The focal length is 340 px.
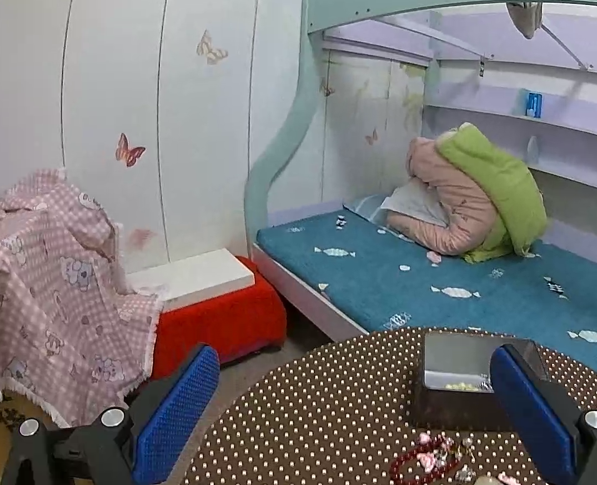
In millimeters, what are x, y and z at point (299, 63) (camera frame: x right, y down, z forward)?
(-21, -815, 1407)

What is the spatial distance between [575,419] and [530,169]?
5.870ft

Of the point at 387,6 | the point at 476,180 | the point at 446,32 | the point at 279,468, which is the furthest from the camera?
the point at 446,32

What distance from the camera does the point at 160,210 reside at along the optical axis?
1331 mm

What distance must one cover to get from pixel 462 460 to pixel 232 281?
42.59 inches

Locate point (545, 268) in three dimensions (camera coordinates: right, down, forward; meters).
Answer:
(1.046, 0.106, 1.177)

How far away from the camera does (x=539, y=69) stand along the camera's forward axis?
4.079 feet

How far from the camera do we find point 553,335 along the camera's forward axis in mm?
789

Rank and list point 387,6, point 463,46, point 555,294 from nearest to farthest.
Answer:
point 387,6
point 555,294
point 463,46

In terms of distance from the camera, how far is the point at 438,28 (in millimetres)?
1658

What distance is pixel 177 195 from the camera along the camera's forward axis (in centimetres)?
135.2

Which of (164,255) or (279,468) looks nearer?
(279,468)

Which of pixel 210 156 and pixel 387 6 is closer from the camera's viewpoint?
pixel 387 6

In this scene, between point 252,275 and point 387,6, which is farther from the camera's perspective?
point 252,275

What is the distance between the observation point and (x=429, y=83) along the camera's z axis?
1.801m

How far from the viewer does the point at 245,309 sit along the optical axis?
1273 millimetres

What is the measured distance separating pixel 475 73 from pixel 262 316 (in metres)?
1.696

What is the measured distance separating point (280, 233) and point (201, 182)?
42.0cm

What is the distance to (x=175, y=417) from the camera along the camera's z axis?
81 mm

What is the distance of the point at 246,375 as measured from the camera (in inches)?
51.30

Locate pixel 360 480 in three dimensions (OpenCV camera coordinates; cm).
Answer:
(4.9, 22.5, 26.3)

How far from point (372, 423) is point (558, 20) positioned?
6.150ft

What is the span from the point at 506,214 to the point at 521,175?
22.2cm
